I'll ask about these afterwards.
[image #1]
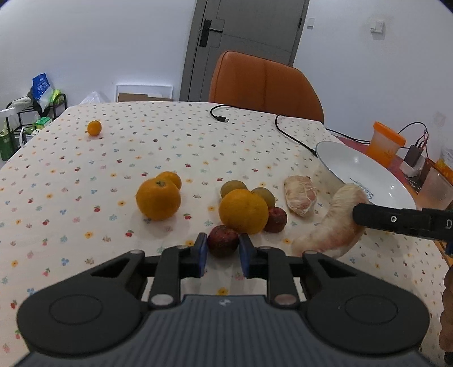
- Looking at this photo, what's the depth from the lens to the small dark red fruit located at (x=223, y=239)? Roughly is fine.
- 151 mm
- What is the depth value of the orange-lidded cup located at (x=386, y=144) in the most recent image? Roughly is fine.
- 386 mm
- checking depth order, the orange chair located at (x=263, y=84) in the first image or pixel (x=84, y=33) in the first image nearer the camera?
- The orange chair located at (x=263, y=84) in the first image
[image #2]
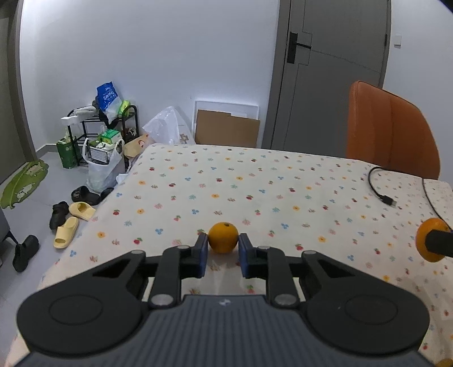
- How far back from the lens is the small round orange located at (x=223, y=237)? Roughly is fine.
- 149 mm
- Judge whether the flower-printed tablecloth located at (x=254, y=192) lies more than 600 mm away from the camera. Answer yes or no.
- No
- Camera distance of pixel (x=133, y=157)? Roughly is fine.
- 1364 mm
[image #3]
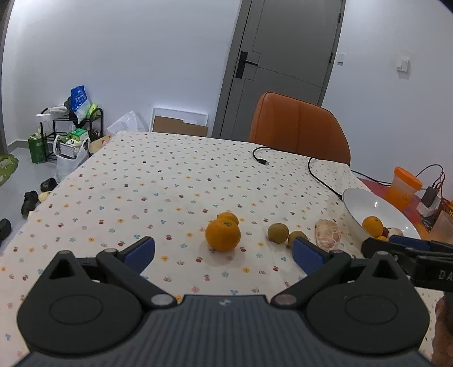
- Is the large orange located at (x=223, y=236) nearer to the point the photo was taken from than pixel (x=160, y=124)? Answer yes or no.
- Yes
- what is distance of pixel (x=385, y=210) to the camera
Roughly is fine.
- 357 mm
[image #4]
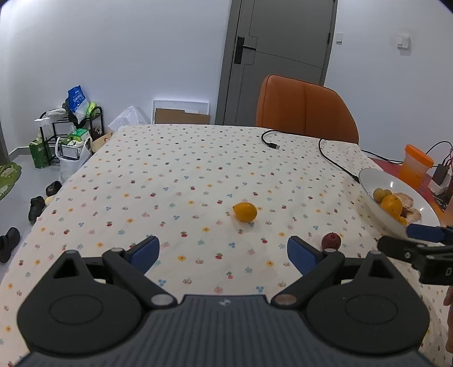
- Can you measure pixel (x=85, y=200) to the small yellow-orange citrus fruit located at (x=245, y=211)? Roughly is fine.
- 203 mm
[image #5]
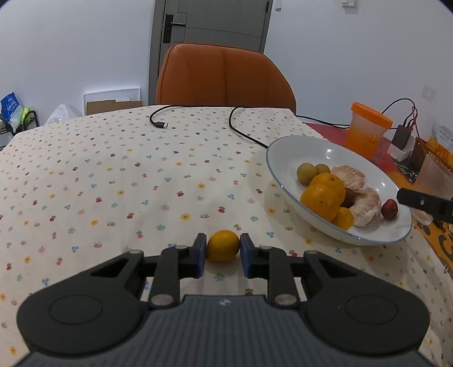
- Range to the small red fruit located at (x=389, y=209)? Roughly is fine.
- 190 mm
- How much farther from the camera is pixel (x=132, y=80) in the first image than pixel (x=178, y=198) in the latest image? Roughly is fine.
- 1124 mm
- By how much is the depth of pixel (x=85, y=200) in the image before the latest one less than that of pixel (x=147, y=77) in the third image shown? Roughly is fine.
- 1167 mm
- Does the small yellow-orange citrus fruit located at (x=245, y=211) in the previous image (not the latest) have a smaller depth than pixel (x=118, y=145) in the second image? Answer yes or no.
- Yes
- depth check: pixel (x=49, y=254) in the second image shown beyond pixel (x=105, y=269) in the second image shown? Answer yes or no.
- Yes
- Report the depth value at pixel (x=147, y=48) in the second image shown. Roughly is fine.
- 1160 mm
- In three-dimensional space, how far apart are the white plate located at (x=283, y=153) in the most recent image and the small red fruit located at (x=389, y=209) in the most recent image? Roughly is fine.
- 152 mm
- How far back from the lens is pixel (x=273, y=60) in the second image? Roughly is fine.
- 1172 mm
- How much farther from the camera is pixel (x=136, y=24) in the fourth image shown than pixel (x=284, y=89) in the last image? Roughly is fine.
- 502 mm
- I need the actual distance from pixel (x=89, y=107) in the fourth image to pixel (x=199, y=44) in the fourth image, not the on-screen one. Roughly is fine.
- 981 mm
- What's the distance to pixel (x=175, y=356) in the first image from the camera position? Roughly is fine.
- 36 mm
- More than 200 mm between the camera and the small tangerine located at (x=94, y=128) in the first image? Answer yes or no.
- Yes
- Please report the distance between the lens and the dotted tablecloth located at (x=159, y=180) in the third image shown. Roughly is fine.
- 321 mm
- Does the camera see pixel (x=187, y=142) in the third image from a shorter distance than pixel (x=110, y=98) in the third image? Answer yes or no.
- Yes
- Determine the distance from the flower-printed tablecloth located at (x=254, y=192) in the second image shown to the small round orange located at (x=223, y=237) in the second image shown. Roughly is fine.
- 94 mm
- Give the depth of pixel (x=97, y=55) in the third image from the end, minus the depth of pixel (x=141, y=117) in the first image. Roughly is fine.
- 874 mm
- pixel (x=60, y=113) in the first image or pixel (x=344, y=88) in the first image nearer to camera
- Pixel (x=344, y=88) in the first image
